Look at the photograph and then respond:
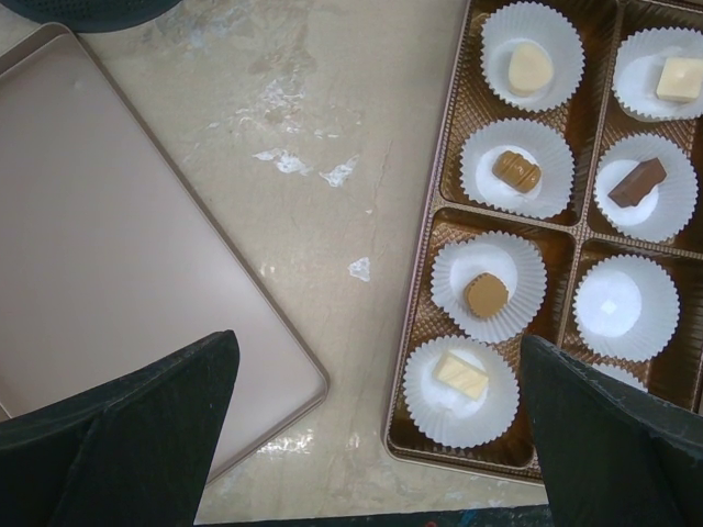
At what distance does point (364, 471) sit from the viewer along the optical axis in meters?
0.344

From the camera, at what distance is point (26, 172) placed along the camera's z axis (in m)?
0.360

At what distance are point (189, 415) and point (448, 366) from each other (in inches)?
9.12

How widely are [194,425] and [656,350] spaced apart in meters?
0.304

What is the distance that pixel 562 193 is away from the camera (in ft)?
0.998

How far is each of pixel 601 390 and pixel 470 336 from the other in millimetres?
224

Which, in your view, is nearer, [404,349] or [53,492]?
[53,492]

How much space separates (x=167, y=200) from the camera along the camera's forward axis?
13.86 inches

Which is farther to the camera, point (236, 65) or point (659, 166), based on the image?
point (236, 65)

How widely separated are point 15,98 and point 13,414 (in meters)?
0.225

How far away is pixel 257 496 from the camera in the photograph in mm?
349

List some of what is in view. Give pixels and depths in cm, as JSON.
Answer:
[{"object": "tan box lid", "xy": [60, 242], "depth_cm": 35.8}]

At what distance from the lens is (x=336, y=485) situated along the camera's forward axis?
13.60 inches

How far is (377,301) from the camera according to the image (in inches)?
13.52

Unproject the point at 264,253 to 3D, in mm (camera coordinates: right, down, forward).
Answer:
(-62, -7, 349)

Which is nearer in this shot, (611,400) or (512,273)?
(611,400)

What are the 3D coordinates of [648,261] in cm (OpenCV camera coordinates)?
(20.0, -0.1, 29.9)

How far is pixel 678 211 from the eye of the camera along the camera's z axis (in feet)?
0.999
